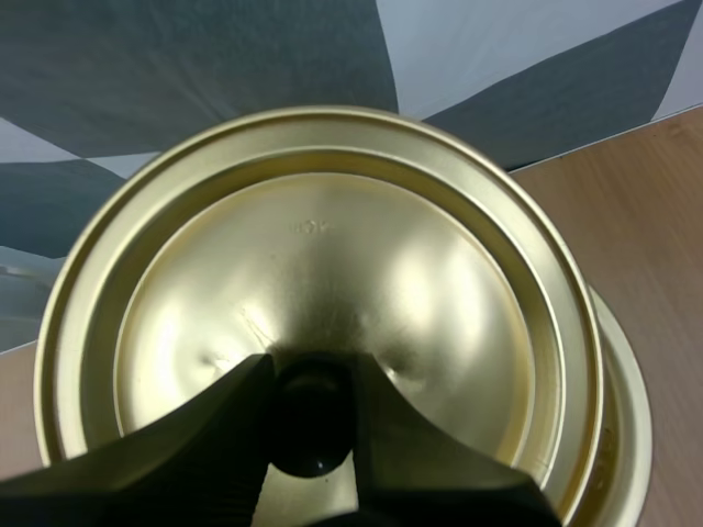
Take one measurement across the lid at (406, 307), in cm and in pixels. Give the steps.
Physical span: about 17.3 cm
Edge pixels: (63, 270), (595, 328)
Span in pixels = sqrt((595 - 63)^2 + (328 - 270)^2) = 535 px
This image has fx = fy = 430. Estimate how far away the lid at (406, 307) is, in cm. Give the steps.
Distance = focal length * physical span / span in pixels = 430 * 17.3 / 535 = 13.9 cm
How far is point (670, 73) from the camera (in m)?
0.233
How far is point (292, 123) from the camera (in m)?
0.142
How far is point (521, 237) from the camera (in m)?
0.138
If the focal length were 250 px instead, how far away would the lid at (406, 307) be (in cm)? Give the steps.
Distance = focal length * physical span / span in pixels = 250 * 17.3 / 535 = 8.1 cm
